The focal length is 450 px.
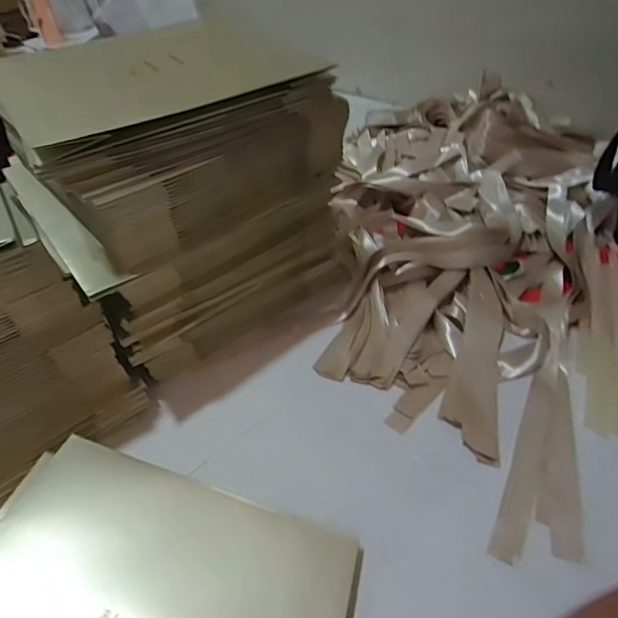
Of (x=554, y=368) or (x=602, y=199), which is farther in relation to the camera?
(x=602, y=199)

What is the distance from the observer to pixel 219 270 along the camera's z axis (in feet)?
1.692

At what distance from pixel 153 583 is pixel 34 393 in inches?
8.99

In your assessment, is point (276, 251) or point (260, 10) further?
point (260, 10)

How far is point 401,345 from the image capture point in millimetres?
560

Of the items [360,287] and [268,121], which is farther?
[360,287]

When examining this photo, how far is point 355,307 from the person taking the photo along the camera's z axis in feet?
2.010

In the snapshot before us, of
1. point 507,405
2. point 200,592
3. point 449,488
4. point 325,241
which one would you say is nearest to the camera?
point 200,592

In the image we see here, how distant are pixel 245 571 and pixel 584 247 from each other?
2.048ft

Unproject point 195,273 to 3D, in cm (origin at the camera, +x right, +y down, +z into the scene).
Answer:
(-12.8, -4.1, 50.3)

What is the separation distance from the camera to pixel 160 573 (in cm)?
35.9

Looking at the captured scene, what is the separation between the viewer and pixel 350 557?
38.8cm

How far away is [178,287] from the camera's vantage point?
0.502 meters

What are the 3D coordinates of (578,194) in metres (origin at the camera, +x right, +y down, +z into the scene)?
(0.413, -0.176, 0.713)

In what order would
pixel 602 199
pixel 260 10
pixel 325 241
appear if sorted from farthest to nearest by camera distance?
pixel 260 10, pixel 602 199, pixel 325 241

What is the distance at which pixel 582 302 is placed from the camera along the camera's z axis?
1.876 ft

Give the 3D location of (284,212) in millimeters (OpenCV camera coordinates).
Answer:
(-29, -113, 530)

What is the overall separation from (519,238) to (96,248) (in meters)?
0.585

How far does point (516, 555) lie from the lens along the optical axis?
0.397 m

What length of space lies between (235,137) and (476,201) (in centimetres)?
46.0

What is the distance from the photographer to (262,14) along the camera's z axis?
61.38 inches

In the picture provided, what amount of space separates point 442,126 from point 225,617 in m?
0.842

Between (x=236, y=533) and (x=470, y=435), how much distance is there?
25.0 centimetres
